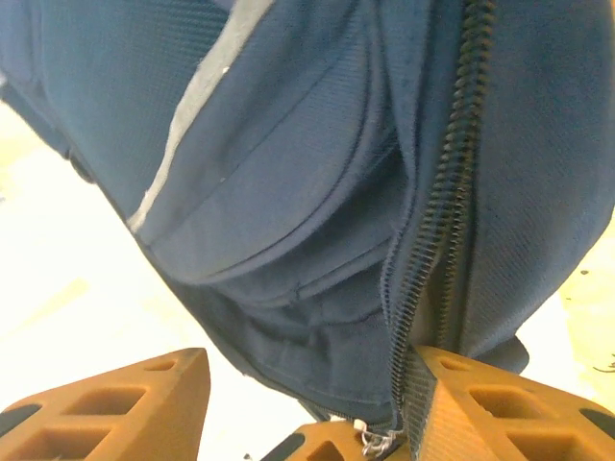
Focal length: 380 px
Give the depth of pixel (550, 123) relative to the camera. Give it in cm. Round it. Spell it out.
eight centimetres

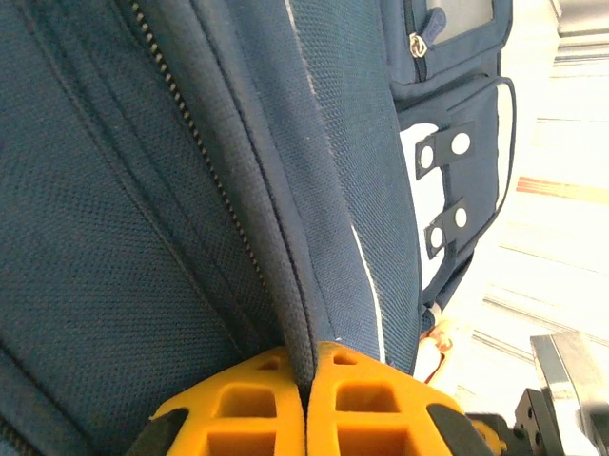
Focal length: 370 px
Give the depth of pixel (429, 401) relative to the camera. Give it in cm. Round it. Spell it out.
six centimetres

